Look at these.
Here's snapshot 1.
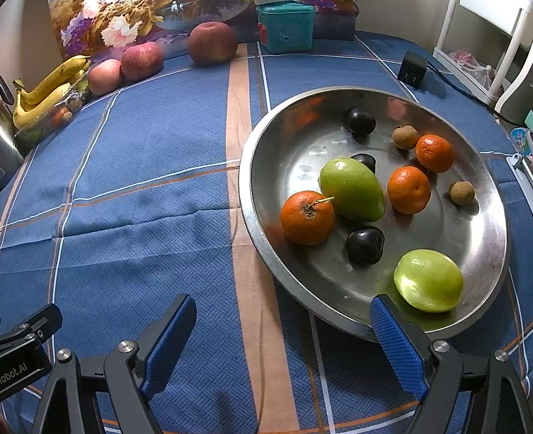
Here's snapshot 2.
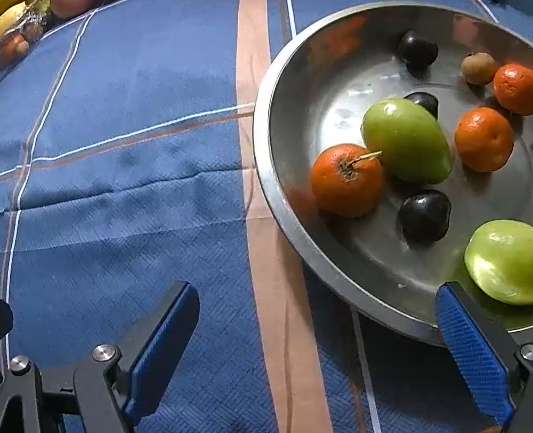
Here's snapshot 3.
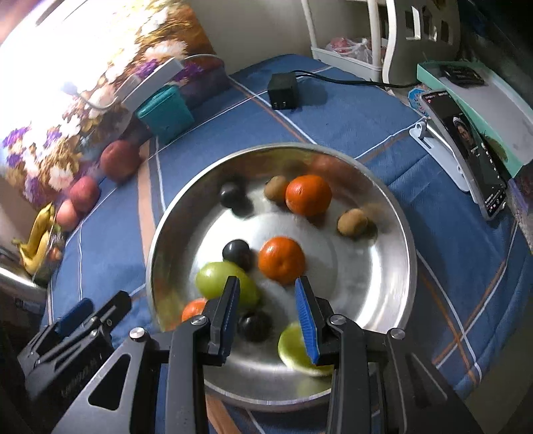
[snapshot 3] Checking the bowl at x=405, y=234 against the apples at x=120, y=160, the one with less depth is the bowl.
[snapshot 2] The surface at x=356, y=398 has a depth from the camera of 129 millimetres.
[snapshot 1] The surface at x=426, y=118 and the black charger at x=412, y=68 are 127 millimetres apart.
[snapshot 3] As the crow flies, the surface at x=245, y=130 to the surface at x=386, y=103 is 222 millimetres.
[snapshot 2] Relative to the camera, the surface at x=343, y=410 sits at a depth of 128 millimetres.
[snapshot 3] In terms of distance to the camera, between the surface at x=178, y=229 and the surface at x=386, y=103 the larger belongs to the surface at x=386, y=103.
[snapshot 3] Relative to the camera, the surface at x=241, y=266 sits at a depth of 173 millimetres.
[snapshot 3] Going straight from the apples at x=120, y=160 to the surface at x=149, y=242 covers 172 millimetres.
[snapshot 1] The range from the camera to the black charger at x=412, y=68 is 245 millimetres.
